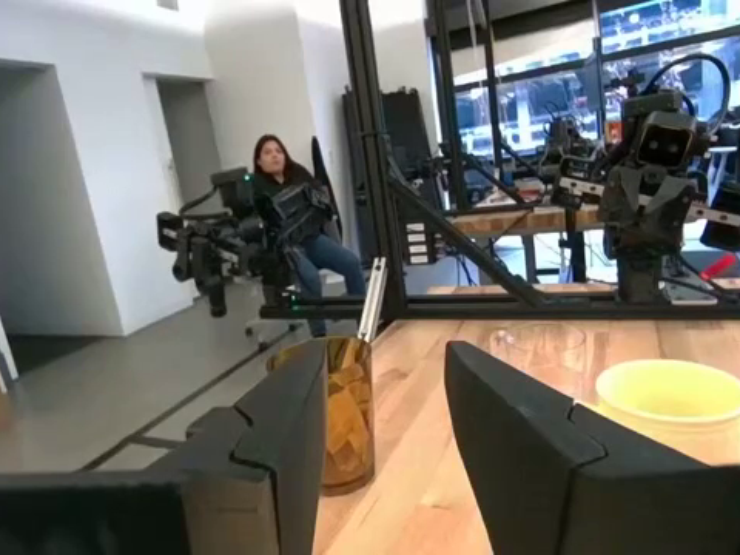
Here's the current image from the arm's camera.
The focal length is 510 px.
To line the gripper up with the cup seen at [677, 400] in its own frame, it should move 22.1 cm right and 14.9 cm down.
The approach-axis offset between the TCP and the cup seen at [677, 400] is 20.6 cm.
